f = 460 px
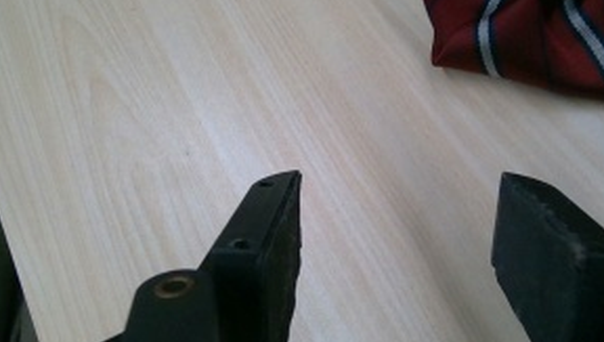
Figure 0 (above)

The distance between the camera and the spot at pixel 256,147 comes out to 0.191 metres.
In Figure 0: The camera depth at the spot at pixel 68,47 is 0.237 metres.
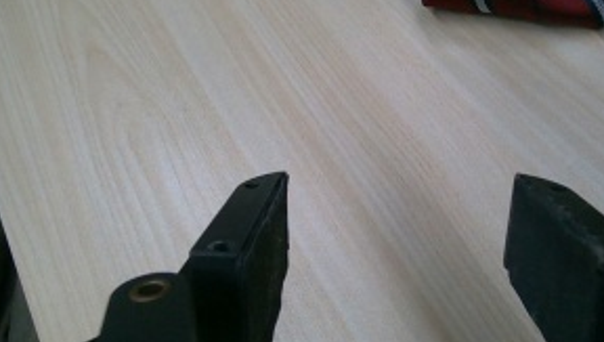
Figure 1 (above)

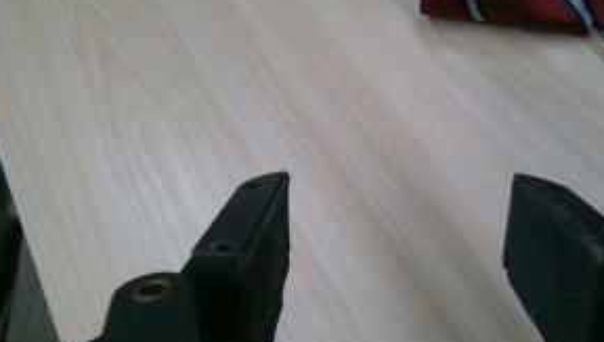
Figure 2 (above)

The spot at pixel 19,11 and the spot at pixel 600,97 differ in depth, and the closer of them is the spot at pixel 600,97.
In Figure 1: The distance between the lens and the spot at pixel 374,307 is 0.153 metres.
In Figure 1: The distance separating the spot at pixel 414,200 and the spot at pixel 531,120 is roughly 0.051 metres.
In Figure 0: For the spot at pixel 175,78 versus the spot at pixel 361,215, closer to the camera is the spot at pixel 361,215.
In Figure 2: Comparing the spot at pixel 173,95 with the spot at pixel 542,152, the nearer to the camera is the spot at pixel 542,152.
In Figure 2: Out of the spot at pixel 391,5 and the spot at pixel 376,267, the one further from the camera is the spot at pixel 391,5.
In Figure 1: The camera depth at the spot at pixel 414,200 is 0.160 metres.
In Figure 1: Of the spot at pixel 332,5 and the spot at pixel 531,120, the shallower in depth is the spot at pixel 531,120.
